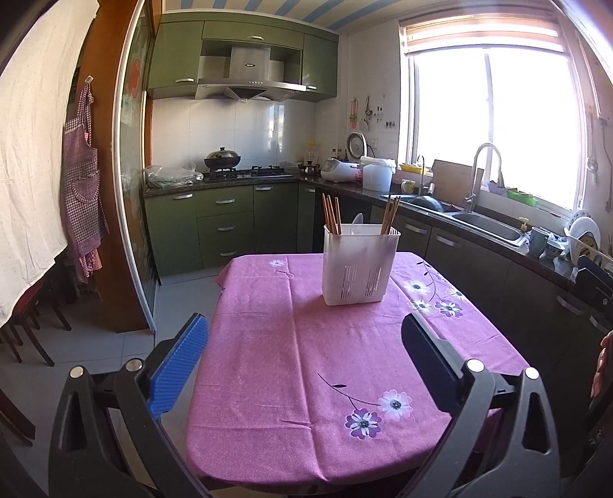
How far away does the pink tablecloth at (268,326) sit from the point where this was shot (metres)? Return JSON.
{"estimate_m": 0.41}
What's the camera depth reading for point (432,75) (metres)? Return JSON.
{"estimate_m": 1.25}
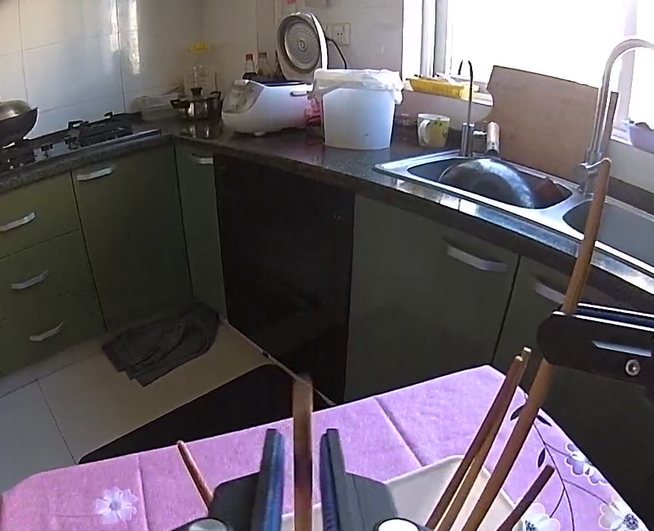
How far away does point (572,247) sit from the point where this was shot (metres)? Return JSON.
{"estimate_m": 0.68}
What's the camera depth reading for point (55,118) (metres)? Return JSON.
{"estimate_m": 1.65}
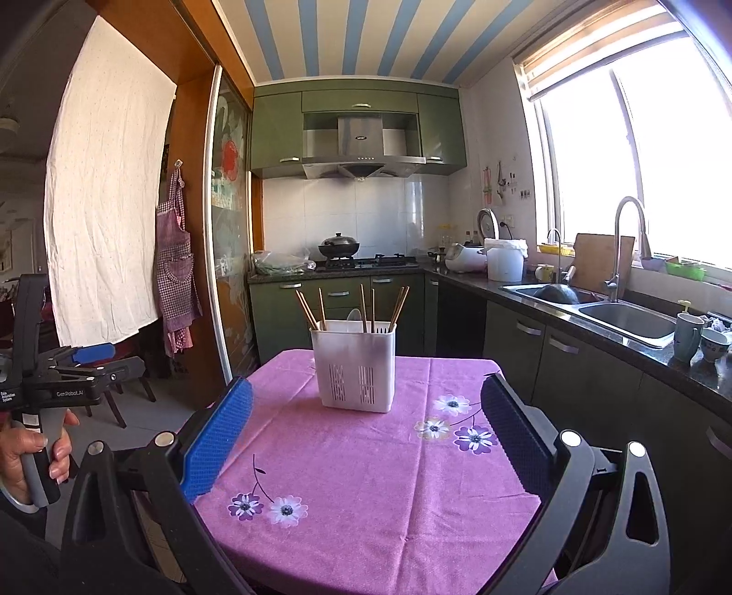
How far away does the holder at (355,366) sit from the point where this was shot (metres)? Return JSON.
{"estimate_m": 0.47}
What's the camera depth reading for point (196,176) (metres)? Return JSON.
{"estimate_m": 1.21}
